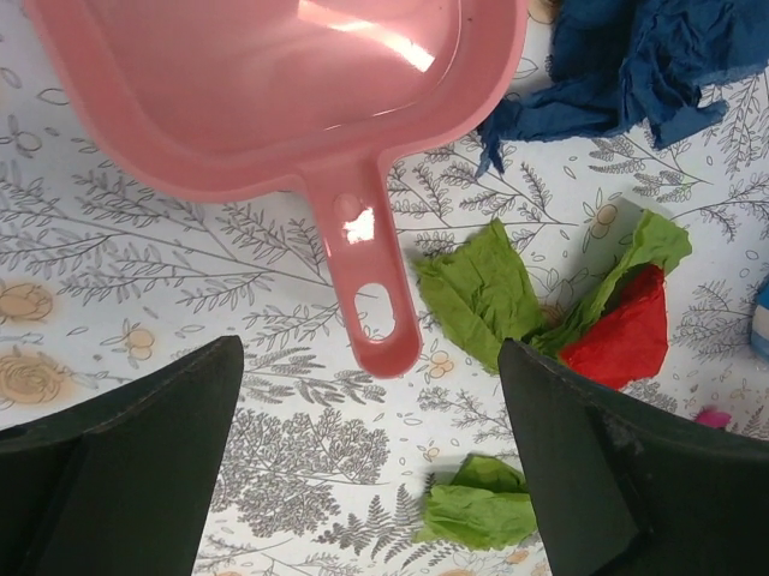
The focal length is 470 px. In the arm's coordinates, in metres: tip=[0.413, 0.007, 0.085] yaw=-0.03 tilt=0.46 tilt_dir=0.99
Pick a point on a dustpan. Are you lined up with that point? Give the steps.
Dustpan: at (276, 96)
Spot straight below the gripper: (351, 303)
Gap right in the picture ≈ -0.018 m
Gap up in the picture ≈ 0.068 m
Picture right, in the arm's axes = (cos(yaw), sin(yaw)) = (cos(-0.03), sin(-0.03)) = (1.000, -0.030)
Picture up, in the arm's axes = (-sin(yaw), cos(yaw)) = (0.030, 1.000)
Move = gap right · picture right + gap up · picture up = -0.018 · (1.000, -0.030) + 0.068 · (0.030, 1.000) = (-0.016, 0.069) m
Goal = tip + move = (0.413, 0.007) + (-0.016, 0.069) = (0.397, 0.076) m
Distance to move = √((-0.016)² + 0.069²) = 0.071 m
Lined up (within 0.02 m)? 0.071 ≥ 0.02, so no
